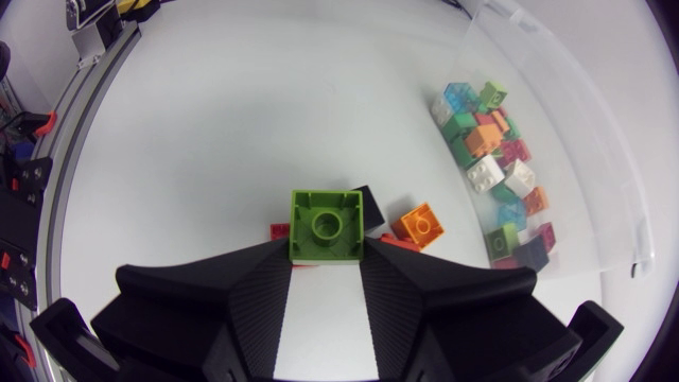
**Question:** How far is the point at x=355, y=250 away from the point at x=285, y=352 (inches)?
**Answer:** about 4.5 in

**Question:** is the point at x=355, y=250 nearer to camera compared to the point at x=378, y=156
**Answer:** yes

**Question:** i need the depth for the point at x=207, y=365
(Unit: inches)
**Answer:** about 1.0 in

